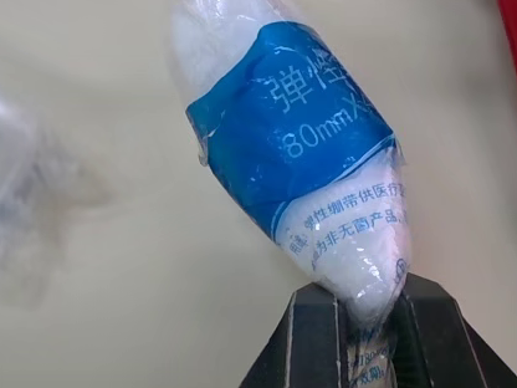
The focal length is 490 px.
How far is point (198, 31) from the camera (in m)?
0.10
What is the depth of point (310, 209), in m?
0.09
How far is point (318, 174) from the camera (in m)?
0.09
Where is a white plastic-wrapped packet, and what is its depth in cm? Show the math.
Position in the image: (297, 144)
Endpoints: (242, 208), (387, 125)
Size in the image = √((387 - 242)² + (208 - 125)²) = 167 px
True size ≈ 3.2 cm
Depth = focal length × true size / size in the image = 490 × 3.2 / 167 = 9.4 cm
